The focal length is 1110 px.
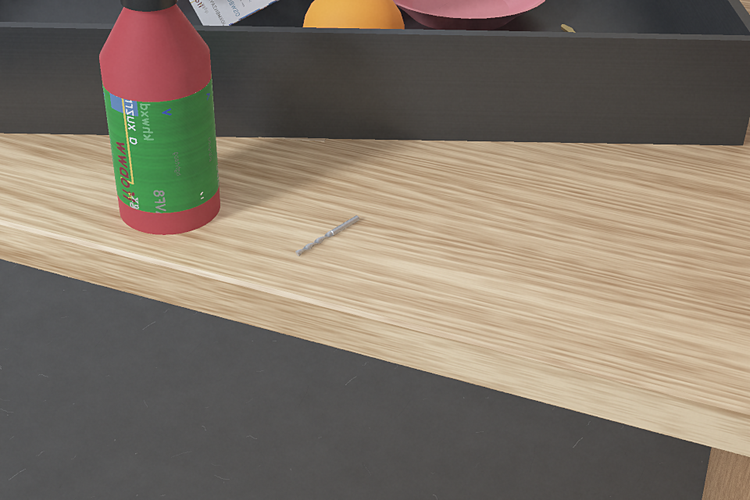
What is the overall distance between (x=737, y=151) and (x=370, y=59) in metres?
0.250

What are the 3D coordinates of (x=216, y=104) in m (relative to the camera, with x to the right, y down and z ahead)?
(-0.103, -0.094, 0.715)

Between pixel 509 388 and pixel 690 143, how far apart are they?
0.847ft

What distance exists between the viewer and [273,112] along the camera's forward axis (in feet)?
2.357

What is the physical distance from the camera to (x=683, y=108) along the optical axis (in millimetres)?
718

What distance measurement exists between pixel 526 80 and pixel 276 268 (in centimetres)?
21.5

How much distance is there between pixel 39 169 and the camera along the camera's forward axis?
0.690 m

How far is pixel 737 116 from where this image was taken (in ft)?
2.366

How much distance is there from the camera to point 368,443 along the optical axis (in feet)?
4.630

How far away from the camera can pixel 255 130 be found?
726 mm

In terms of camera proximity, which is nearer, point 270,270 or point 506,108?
point 270,270

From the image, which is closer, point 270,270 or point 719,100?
point 270,270

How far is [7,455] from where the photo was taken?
1.381 meters

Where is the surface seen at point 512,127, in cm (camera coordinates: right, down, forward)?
(9.0, -8.0, 72.5)

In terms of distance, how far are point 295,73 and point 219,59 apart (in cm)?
4.8

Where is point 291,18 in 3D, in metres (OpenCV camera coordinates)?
(-0.067, -0.185, 0.884)

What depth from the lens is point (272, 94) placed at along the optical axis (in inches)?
28.01

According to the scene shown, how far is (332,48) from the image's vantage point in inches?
27.29

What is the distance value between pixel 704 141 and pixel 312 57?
264mm

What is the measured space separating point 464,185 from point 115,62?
22.6cm
